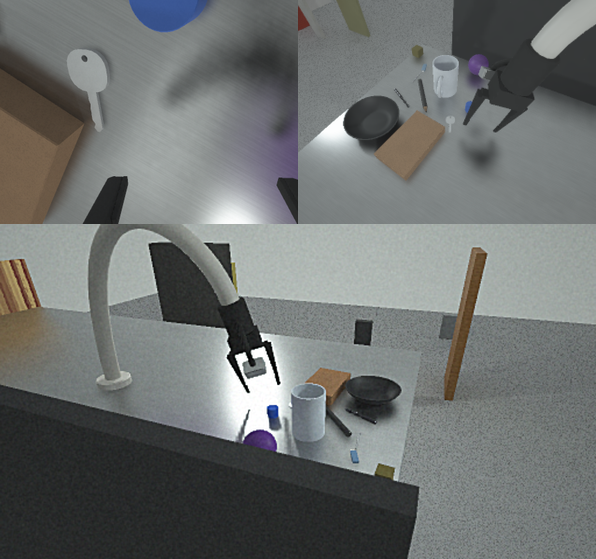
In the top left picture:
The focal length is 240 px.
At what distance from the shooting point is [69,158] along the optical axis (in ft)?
0.62

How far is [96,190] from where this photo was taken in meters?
0.20

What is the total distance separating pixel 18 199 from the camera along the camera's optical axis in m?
0.19

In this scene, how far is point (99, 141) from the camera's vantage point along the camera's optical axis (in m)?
0.17

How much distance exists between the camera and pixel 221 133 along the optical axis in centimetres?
13.3

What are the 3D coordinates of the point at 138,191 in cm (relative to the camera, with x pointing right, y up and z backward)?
(-0.7, -6.1, -18.2)

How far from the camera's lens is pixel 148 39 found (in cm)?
12.3

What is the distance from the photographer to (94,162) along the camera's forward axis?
18.4cm

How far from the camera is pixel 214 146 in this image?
0.14 metres

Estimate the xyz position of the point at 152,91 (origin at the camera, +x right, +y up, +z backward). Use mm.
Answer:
(2, 12, -137)

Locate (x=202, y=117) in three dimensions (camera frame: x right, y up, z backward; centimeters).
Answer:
(3.1, -0.3, -13.3)

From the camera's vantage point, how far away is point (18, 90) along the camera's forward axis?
16.4cm
